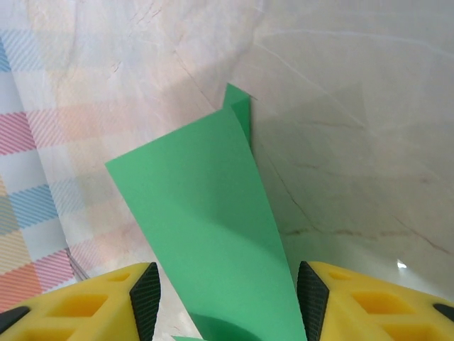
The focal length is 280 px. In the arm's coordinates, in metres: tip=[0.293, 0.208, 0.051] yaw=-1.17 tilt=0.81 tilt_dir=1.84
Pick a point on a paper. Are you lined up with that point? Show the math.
Paper: pixel (191, 188)
Where the gripper would land if lowered vertically: (271, 247)
Gap right in the image ≈ -0.032 m
Gap up in the image ≈ 0.019 m
Image right, in the arm's axes = (cos(yaw), sin(yaw)) = (cos(-1.17), sin(-1.17)) = (0.390, -0.921)
Image up, in the arm's axes = (-sin(yaw), cos(yaw)) = (0.921, 0.390)
Move = gap right * image right + gap up * image up = -0.032 * (0.390, -0.921) + 0.019 * (0.921, 0.390) = (0.005, 0.037) m
Goal = tip + move = (0.293, 0.208) + (0.005, 0.037) = (0.298, 0.245) m
Distance to move = sqrt(0.005^2 + 0.037^2) = 0.037 m
Lined up (within 0.02 m)? 0.037 >= 0.02, so no
